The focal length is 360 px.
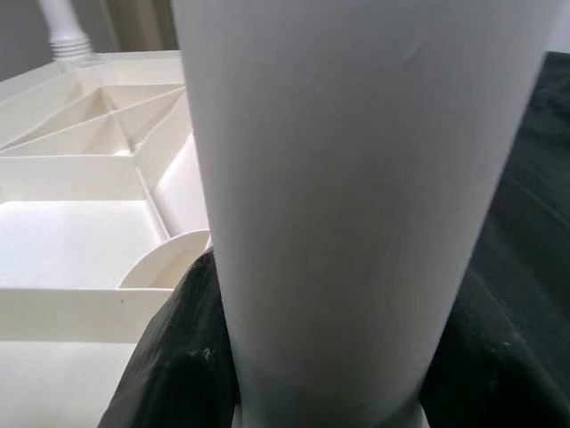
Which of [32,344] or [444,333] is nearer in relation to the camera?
[444,333]

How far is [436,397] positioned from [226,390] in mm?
36

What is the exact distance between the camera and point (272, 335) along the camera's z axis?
0.178 ft

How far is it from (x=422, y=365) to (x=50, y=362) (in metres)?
0.15

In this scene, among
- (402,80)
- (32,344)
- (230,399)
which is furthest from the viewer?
(32,344)

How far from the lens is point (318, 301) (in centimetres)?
5.1

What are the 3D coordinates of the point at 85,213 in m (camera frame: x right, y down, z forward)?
(-0.134, 0.003, 0.241)

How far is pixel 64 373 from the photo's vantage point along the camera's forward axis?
0.14 m

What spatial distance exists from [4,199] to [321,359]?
300 mm

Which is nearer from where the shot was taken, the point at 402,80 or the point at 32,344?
the point at 402,80

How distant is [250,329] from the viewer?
0.184ft

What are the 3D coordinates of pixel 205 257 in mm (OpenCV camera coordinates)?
(-16, 10, 72)

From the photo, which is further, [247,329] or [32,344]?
[32,344]

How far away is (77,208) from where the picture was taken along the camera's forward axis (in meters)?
0.25

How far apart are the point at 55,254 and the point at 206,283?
0.618 ft

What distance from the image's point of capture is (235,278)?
0.05 metres

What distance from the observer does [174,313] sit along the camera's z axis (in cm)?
6.0

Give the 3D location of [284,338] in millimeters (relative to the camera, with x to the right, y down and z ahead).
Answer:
(0, 19, 54)

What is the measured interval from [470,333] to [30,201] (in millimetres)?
294

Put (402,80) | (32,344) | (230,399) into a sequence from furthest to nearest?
1. (32,344)
2. (230,399)
3. (402,80)

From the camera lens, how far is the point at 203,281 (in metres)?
0.07

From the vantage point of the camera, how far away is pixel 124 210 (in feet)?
0.79
